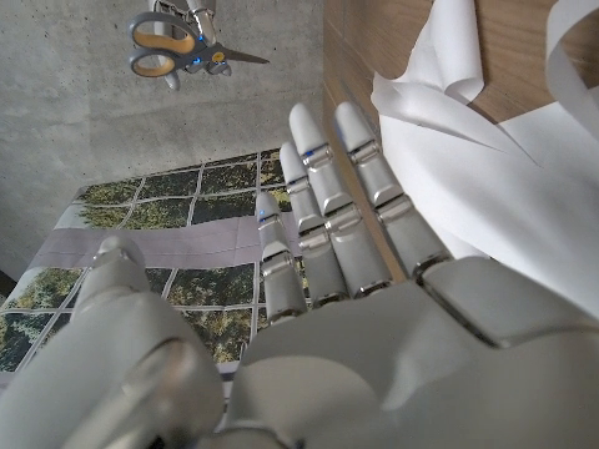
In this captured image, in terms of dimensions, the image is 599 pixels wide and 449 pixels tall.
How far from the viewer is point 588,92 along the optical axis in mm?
178

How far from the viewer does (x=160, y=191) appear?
768mm

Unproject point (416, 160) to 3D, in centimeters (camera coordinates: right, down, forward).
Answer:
(12.4, -6.3, 30.1)

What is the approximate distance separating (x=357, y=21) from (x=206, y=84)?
0.62m

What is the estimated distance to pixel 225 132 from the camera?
1.06 metres

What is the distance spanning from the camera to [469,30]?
0.25 metres

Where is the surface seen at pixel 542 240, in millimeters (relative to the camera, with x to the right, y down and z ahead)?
(191, 12, 223)

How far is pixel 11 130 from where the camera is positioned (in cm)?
89.5

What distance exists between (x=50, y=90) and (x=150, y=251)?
0.65 meters

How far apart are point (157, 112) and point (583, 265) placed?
1095 mm

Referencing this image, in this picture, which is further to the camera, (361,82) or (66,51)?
(66,51)

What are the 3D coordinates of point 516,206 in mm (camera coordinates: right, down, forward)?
(181, -14, 238)

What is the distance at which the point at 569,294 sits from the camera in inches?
8.27

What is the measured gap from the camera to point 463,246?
31.4cm

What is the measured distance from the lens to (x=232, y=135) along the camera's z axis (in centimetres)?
104.5

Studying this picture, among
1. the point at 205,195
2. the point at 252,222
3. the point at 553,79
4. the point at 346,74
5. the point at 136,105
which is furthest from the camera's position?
the point at 136,105

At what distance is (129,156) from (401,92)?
3.490 feet

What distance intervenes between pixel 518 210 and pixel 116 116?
3.661 ft

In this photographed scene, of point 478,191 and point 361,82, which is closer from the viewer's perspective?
point 478,191

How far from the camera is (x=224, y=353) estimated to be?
1.519 ft

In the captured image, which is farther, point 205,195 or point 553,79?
point 205,195

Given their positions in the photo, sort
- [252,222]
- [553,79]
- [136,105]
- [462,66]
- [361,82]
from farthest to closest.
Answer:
[136,105] > [252,222] > [361,82] > [462,66] > [553,79]

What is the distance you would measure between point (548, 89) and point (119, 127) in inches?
44.53
